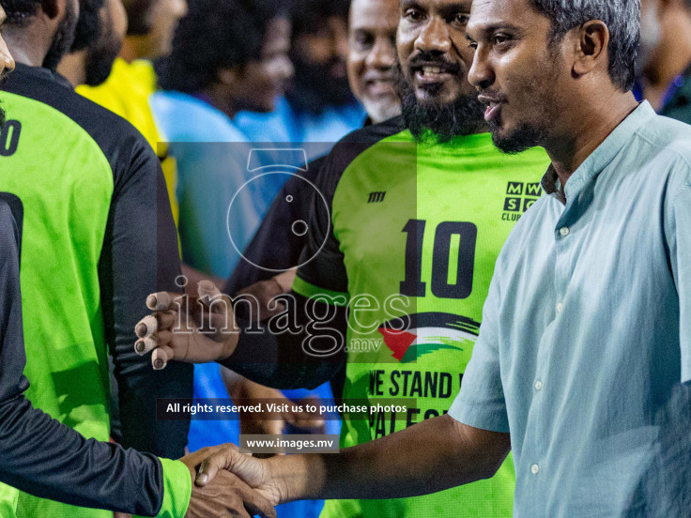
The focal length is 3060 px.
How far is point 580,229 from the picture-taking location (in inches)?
200

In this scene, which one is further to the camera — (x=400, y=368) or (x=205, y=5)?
(x=205, y=5)

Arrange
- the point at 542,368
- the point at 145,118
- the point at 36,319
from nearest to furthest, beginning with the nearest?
the point at 542,368 < the point at 36,319 < the point at 145,118

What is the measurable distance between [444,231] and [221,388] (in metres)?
2.87

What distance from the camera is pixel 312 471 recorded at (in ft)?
19.3

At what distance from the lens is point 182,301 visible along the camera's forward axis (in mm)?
6018

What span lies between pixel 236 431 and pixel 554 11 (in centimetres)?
380

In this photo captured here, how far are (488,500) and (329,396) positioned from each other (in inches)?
131

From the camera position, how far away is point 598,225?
501 centimetres

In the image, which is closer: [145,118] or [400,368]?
[400,368]

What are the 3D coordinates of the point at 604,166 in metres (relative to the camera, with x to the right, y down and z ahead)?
(0.43, -0.15, 5.08)

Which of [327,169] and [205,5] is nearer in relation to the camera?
[327,169]

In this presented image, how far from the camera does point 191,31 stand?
10893 mm

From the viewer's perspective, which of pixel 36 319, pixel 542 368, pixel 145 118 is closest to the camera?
pixel 542 368

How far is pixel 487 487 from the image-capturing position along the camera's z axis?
6333 mm

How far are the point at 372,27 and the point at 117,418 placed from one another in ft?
6.98

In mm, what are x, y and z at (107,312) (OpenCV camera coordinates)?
(-474, 106, 6081)

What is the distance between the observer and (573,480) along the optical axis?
493 centimetres

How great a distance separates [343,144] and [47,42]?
80 centimetres

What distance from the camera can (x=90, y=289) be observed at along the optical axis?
6.03 metres

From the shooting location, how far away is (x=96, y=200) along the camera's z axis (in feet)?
19.5

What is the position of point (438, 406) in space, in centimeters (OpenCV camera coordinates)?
(19, 30, 627)

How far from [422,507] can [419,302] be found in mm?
426
